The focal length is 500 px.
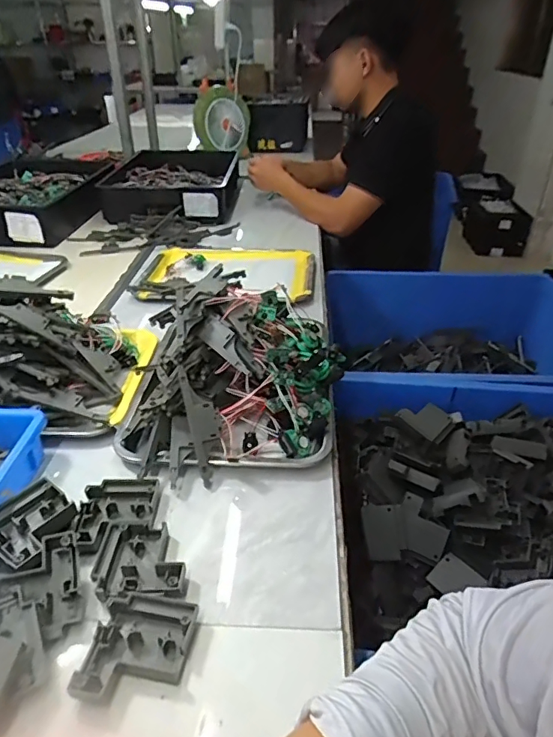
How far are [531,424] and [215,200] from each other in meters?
0.945

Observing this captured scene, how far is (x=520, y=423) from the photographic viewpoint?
0.851 metres

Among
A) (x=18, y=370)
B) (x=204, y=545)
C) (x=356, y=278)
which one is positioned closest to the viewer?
(x=204, y=545)

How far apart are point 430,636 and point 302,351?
1.267 ft

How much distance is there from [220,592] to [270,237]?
111.0 cm

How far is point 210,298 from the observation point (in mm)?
631

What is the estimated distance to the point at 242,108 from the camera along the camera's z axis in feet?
6.677

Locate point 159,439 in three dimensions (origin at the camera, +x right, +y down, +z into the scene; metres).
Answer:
(-0.137, 0.083, 0.578)

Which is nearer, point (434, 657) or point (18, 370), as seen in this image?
point (434, 657)

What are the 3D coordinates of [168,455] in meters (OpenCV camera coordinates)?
(-0.125, 0.101, 0.578)

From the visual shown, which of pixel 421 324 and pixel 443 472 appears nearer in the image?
pixel 443 472

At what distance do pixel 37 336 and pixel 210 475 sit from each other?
0.295m

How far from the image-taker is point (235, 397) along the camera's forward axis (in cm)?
62.9

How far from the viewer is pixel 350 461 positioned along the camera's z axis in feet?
2.585

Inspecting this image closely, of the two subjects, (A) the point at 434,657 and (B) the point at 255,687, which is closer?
(A) the point at 434,657

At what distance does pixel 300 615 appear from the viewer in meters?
0.437

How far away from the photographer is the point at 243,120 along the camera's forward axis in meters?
2.087

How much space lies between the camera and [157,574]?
18.44 inches

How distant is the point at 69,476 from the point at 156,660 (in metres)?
0.273

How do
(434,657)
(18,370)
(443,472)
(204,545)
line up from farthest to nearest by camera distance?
(443,472) → (18,370) → (204,545) → (434,657)

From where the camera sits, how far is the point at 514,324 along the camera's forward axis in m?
1.298

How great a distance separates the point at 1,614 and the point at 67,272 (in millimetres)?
884

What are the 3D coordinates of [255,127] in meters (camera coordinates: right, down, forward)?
(-0.096, -1.083, 2.231)
